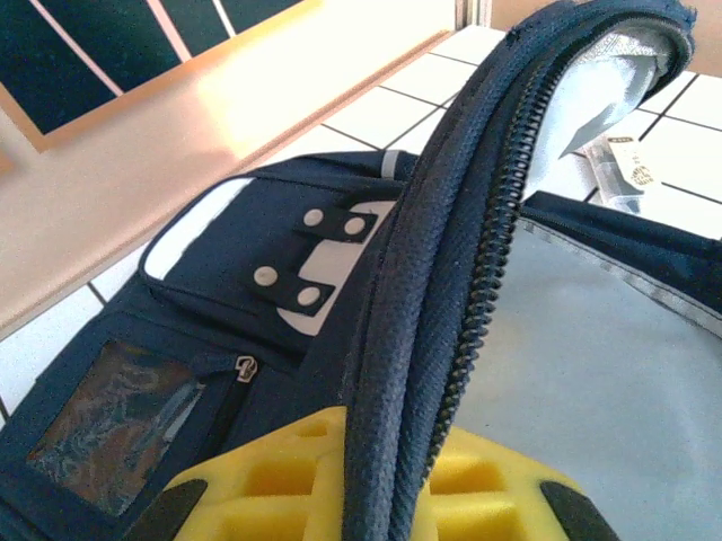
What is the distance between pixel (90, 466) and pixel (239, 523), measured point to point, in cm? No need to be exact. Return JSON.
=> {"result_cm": 26}
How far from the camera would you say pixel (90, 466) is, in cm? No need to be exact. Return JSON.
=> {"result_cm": 26}
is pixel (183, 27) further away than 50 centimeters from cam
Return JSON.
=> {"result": false}
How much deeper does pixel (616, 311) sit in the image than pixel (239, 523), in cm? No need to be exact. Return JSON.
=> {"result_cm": 20}
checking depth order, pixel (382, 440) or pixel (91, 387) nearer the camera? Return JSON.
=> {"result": "pixel (382, 440)"}
